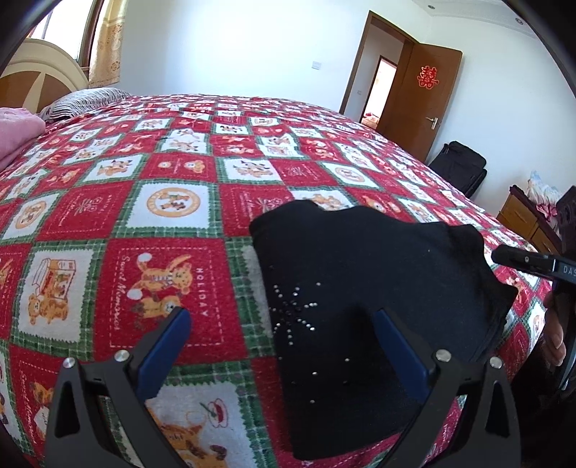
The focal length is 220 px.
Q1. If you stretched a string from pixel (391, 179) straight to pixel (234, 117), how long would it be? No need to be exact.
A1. approximately 44 cm

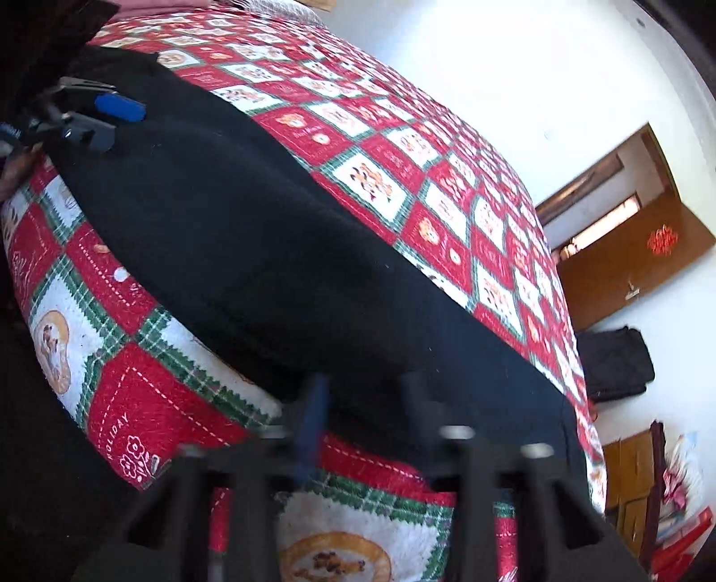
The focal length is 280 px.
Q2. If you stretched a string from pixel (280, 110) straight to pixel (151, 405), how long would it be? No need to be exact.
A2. approximately 31 cm

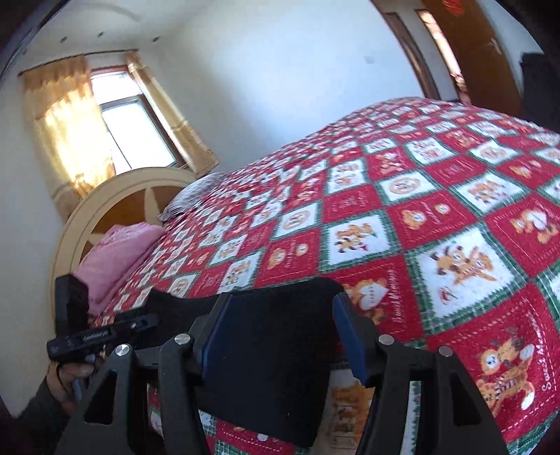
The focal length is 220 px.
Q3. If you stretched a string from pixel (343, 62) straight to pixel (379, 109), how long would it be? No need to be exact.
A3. approximately 132 cm

